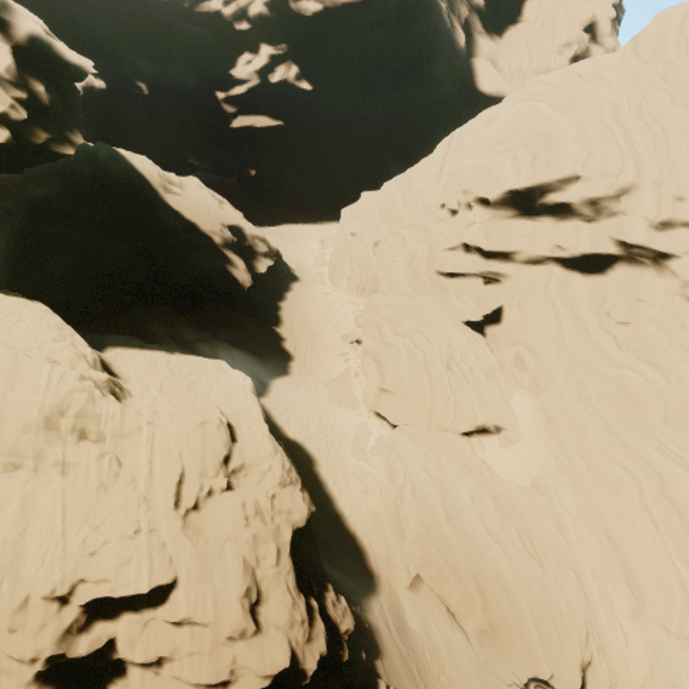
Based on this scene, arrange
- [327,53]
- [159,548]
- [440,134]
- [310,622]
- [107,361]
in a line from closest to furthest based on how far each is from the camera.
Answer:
[159,548], [310,622], [107,361], [327,53], [440,134]

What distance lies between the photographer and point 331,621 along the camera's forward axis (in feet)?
64.4

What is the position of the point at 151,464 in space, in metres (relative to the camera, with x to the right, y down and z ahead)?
(-7.14, 4.34, 17.09)

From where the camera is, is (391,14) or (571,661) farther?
(391,14)

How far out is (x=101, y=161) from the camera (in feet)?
102

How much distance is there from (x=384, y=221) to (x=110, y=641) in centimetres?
3831

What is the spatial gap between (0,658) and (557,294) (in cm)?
3485

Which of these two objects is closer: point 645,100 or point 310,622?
point 310,622

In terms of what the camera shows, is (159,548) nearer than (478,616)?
Yes

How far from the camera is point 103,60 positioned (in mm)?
48681

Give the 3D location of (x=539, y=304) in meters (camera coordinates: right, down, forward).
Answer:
(14.52, -3.14, 34.39)

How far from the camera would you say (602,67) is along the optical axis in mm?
34549

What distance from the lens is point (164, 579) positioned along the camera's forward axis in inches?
590

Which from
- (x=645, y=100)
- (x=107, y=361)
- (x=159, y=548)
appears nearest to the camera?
(x=159, y=548)

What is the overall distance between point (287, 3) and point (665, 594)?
6587 centimetres

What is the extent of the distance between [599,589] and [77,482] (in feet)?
78.3

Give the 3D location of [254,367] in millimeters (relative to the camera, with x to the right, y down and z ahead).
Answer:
(-6601, 1519, 33332)

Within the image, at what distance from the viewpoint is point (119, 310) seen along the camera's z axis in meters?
32.6

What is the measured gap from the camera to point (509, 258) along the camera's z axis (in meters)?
35.1

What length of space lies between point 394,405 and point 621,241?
18.8 metres

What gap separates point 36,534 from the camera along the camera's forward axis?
13887 millimetres

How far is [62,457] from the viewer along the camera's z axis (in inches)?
613

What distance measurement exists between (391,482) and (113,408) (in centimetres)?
1713
